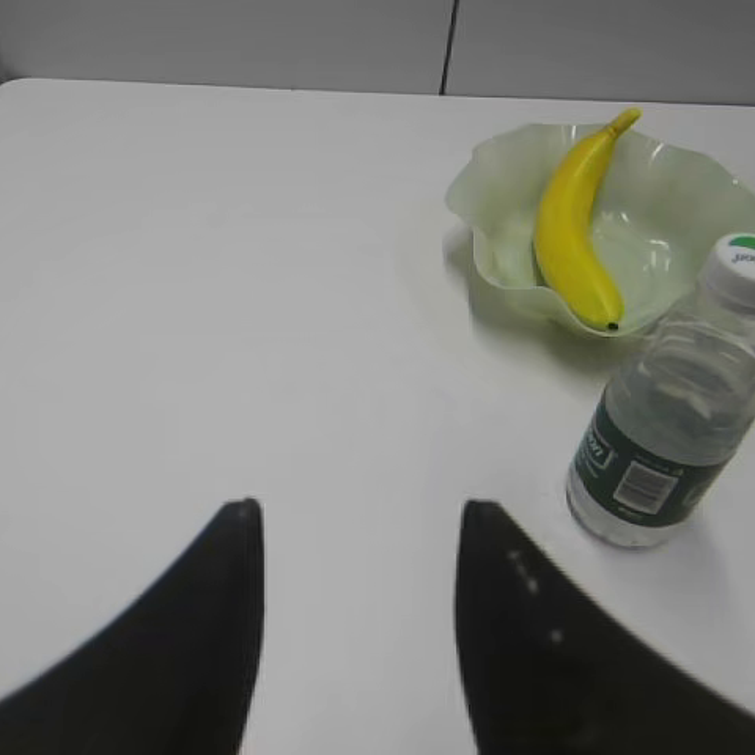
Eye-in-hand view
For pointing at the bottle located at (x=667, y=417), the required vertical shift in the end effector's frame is down.
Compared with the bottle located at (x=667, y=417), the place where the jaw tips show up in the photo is lower.
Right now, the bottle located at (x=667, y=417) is 25.0 centimeters from the gripper tips.
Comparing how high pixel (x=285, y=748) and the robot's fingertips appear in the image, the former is lower.
